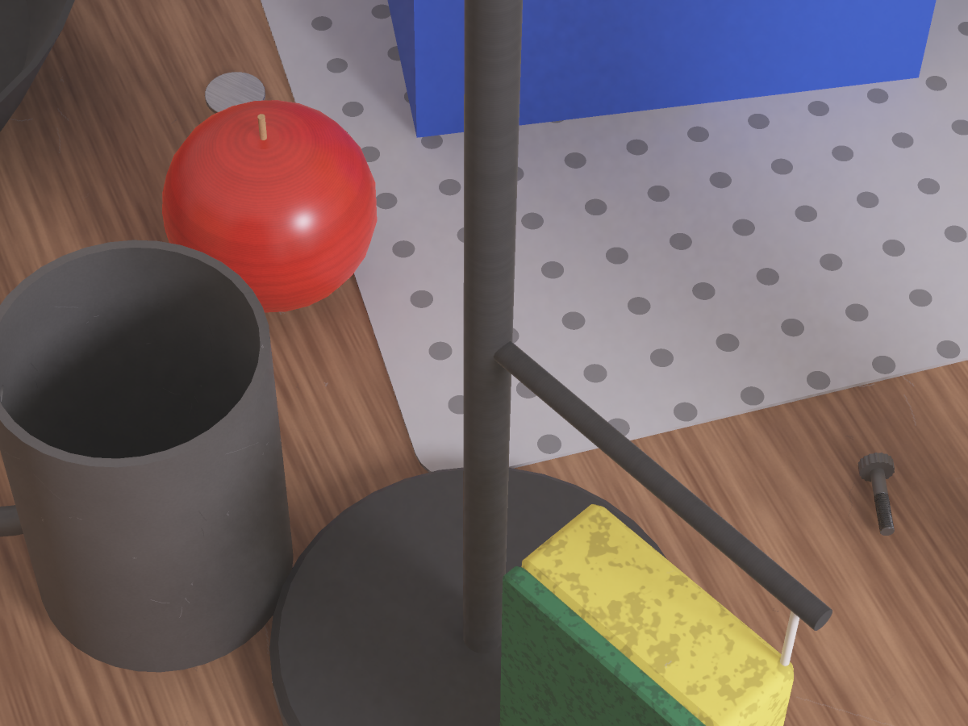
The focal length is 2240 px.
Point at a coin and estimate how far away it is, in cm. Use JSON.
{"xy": [233, 90], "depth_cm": 87.3}
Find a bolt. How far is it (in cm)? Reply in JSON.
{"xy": [878, 475], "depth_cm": 75.5}
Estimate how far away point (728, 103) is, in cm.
87.2
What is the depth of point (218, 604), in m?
0.696
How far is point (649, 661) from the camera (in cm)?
56.2
